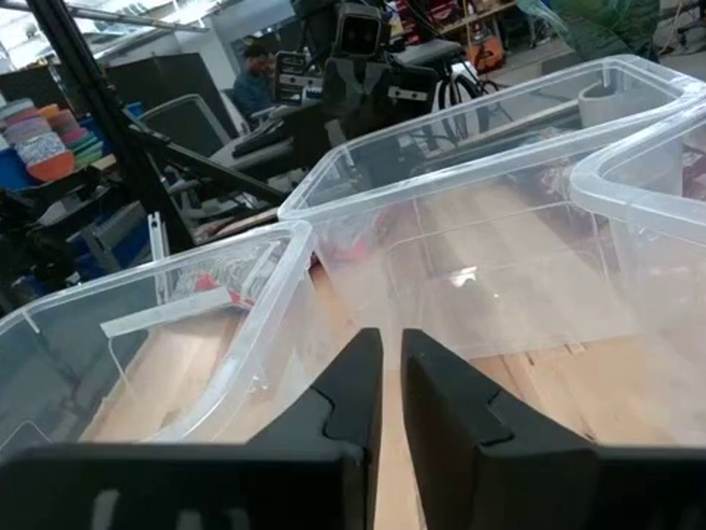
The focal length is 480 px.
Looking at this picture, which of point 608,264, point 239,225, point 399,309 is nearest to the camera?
point 608,264

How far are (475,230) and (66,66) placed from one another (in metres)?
0.653

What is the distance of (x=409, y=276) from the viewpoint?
320 mm

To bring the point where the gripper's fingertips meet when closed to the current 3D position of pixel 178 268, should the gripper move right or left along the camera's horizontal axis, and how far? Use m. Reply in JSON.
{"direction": "left", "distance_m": 0.128}

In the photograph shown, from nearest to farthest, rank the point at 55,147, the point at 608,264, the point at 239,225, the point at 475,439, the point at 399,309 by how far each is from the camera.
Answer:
the point at 475,439, the point at 608,264, the point at 399,309, the point at 239,225, the point at 55,147

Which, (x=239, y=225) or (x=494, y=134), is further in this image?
(x=239, y=225)

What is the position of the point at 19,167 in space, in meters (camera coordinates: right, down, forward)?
(-1.642, -0.481, 2.315)

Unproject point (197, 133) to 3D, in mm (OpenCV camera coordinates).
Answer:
(-863, -730, 2642)

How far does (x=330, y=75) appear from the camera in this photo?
525 millimetres

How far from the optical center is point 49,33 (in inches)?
25.16

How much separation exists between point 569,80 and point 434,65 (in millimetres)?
782

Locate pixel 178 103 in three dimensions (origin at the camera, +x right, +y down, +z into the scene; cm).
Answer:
(-95.5, -88.0, 260.0)

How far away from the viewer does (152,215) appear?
75.6cm

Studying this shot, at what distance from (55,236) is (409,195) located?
0.788 metres

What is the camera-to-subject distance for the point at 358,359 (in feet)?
0.283

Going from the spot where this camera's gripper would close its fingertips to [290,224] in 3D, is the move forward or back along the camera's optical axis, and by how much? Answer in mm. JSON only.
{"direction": "forward", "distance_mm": 180}

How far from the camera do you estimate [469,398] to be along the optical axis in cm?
7.2

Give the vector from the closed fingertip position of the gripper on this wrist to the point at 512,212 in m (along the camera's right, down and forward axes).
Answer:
(0.080, -0.049, 0.158)

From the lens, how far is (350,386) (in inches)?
2.95

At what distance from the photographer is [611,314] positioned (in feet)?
0.984

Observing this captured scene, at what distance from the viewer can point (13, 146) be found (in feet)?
7.491

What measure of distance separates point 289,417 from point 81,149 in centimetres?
292.8

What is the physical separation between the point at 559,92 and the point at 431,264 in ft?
0.629

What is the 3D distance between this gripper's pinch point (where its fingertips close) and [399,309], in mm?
236

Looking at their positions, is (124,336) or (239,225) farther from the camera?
(239,225)

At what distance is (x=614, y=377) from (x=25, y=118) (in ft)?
8.960

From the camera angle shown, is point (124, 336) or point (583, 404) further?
point (124, 336)
